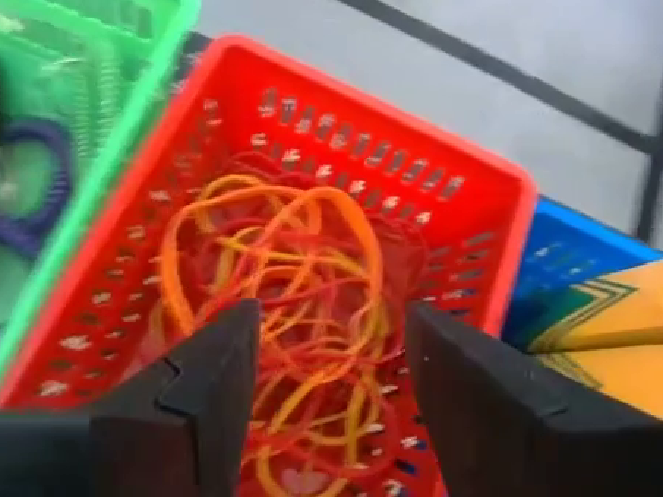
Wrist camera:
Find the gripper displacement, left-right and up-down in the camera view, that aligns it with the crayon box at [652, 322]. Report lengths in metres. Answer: right 0.073; down 0.002
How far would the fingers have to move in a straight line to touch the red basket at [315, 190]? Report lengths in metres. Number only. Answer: 0.072
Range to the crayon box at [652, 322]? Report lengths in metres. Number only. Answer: 0.111
